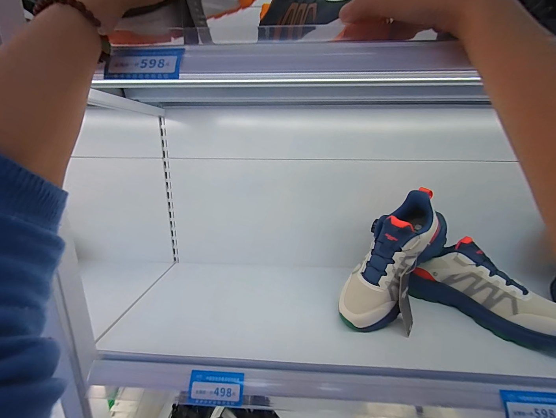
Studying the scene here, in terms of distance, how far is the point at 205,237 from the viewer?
2.215 feet

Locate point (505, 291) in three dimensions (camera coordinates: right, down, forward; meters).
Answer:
(0.366, 0.133, 0.395)

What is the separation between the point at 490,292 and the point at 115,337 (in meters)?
0.780

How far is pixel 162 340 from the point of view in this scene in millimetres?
639

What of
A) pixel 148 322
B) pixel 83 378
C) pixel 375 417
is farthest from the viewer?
pixel 148 322

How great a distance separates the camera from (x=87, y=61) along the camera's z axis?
0.659 feet

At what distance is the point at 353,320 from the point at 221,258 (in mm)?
407

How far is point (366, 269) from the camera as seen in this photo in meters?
0.437

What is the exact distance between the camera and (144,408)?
0.582 m

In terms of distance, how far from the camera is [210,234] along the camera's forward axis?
0.679m

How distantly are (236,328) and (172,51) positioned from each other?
665 millimetres

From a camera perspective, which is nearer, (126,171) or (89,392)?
(89,392)

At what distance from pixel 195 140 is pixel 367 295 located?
783mm

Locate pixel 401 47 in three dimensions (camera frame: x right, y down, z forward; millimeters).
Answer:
(118, -154, 235)

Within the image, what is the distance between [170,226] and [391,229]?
51.7cm

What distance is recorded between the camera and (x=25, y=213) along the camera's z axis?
149 millimetres

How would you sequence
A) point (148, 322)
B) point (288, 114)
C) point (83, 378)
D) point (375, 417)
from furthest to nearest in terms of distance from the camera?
1. point (288, 114)
2. point (148, 322)
3. point (375, 417)
4. point (83, 378)

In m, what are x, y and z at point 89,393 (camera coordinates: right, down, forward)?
(-0.272, 0.266, 0.355)

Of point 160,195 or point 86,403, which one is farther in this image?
point 160,195

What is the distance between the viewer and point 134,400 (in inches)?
22.67

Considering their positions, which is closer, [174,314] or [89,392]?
[89,392]

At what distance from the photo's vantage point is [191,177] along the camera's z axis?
0.621 m

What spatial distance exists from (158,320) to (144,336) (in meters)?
0.046
